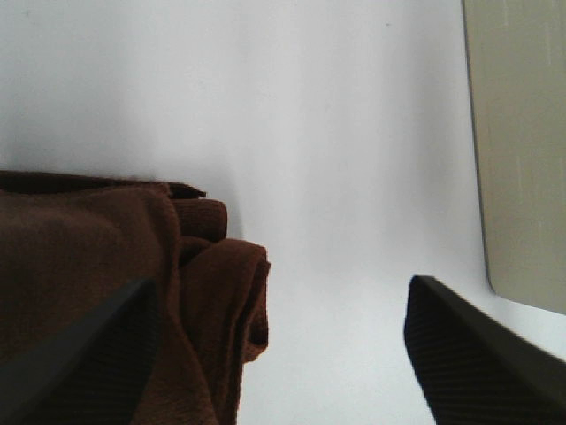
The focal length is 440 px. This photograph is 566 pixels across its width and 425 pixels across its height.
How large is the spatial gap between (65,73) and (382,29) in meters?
0.215

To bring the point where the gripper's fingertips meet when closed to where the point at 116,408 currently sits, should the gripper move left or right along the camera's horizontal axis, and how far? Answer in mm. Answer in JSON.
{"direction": "left", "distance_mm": 35}

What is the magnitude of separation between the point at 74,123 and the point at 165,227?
60 mm

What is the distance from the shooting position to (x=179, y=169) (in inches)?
8.67

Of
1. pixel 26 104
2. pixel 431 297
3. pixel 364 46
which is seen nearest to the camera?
pixel 431 297

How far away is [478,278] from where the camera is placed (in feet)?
1.296

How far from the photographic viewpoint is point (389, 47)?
0.316 metres

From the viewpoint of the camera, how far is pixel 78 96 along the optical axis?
192 millimetres

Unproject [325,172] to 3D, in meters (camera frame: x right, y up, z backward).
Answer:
(0.029, 0.014, -0.281)

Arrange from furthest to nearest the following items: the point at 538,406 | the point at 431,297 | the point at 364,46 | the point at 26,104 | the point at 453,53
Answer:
1. the point at 453,53
2. the point at 364,46
3. the point at 26,104
4. the point at 431,297
5. the point at 538,406

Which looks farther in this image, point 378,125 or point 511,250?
point 511,250

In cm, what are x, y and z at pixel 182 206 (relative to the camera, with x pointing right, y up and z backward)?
(-4.7, -0.6, -20.7)

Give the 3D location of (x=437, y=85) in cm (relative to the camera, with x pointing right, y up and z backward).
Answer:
(12.5, 8.6, -35.2)

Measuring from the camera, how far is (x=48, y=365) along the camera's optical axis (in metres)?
0.076

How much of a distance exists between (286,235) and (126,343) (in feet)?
0.556

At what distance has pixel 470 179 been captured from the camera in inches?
15.15

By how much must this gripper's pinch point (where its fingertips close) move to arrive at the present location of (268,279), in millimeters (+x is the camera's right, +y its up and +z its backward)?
(-7, -18, -134)

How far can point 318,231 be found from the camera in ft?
0.912

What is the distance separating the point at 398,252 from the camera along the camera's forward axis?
0.326 meters

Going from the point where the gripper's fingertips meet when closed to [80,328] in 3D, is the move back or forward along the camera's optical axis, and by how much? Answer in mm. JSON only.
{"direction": "back", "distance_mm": 31}

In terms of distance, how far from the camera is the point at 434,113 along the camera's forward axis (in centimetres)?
35.0

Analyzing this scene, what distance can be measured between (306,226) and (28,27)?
0.174 meters

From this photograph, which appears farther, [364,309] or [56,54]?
[364,309]

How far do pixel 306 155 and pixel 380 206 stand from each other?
0.254 feet

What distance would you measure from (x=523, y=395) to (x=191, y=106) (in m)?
0.192

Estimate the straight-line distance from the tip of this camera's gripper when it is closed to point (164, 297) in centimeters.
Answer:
8.3

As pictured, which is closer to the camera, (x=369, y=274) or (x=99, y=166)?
(x=99, y=166)
